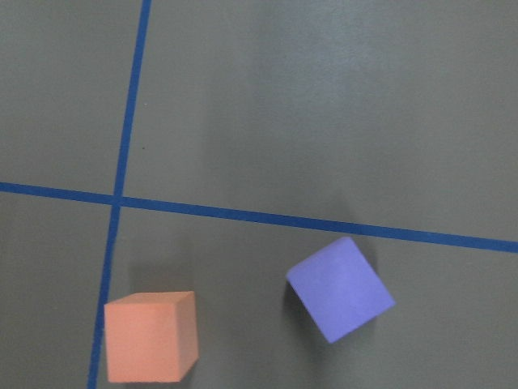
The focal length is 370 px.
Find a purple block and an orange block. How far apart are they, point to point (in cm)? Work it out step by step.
Purple block: pixel (342, 293), depth: about 28.4 cm
Orange block: pixel (151, 332), depth: about 28.9 cm
Gap in the image plane: about 15.0 cm
Depth gap = 28.9 - 28.4 = 0.5 cm
Straight-line distance = sqrt(gap in the image plane^2 + depth gap^2) = sqrt(15.0^2 + 0.5^2) = 15.0 cm
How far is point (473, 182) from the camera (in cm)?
34.1
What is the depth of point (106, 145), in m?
0.384
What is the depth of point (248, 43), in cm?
37.6
